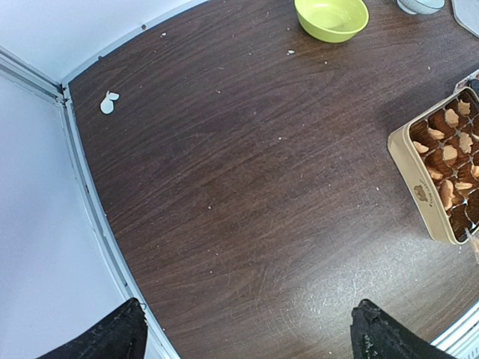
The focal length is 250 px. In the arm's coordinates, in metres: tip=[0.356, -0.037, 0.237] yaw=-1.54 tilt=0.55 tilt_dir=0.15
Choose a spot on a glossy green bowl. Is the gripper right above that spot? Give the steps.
Glossy green bowl: pixel (331, 16)
Going straight down, the gripper lands at: (261, 249)
Offset right in the image ≈ 0.121 m
Offset up in the image ≈ 0.359 m
Image right, in the arm's axes = (cos(yaw), sin(yaw)) = (cos(-1.54), sin(-1.54)) = (0.031, -1.000)
Image up, in the arm's axes = (-sin(yaw), cos(yaw)) = (1.000, 0.031)
Move = offset right · image right + offset up · image up = 0.121 · (0.031, -1.000) + 0.359 · (1.000, 0.031) = (0.363, -0.110) m
Goal = tip + move = (0.356, -0.037) + (0.363, -0.110) = (0.719, -0.147) m
Distance to move = √(0.363² + (-0.110)²) = 0.379 m
Lined up (within 0.02 m)? 0.379 ≥ 0.02, so no
